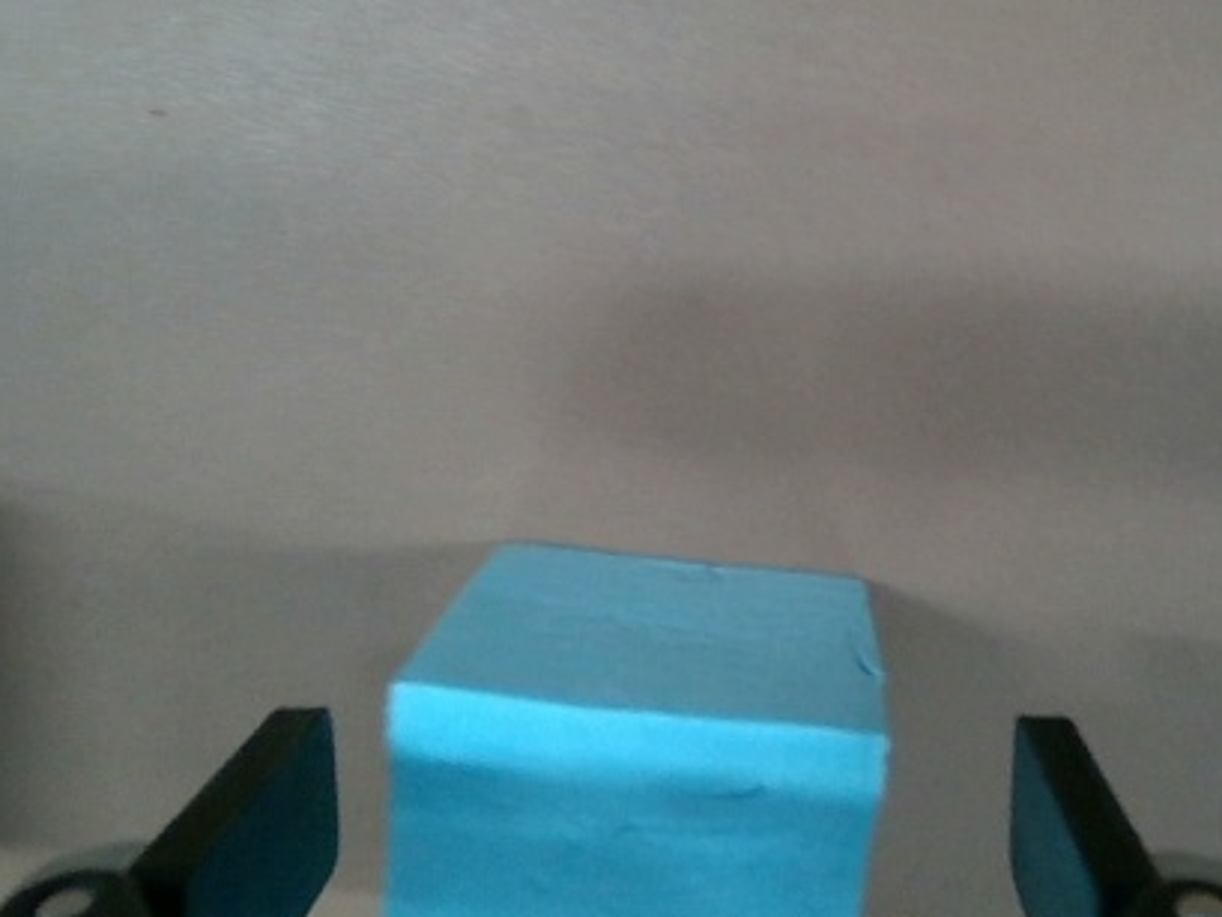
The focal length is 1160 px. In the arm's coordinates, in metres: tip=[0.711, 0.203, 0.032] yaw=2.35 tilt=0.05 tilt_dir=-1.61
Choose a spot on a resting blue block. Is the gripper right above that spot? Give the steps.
Resting blue block: at (637, 742)
Going straight down, the gripper lands at: (684, 741)
Error right in the picture ~ -0.004 m
Error up in the picture ~ 0.009 m
Picture right, in the arm's axes = (cos(yaw), sin(yaw)) = (cos(2.35), sin(2.35)) = (-0.703, 0.711)
Picture up, in the arm's axes = (-sin(yaw), cos(yaw)) = (-0.711, -0.703)
Move = error right * picture right + error up * picture up = -0.004 * (-0.703, 0.711) + 0.009 * (-0.711, -0.703) = (-0.004, -0.009) m
Goal = tip + move = (0.711, 0.203) + (-0.004, -0.009) = (0.707, 0.194) m
Distance to move = sqrt((-0.004)**2 + (-0.009)**2) = 0.010 m
Lined up (within 0.02 m)? 0.010 < 0.02, so yes
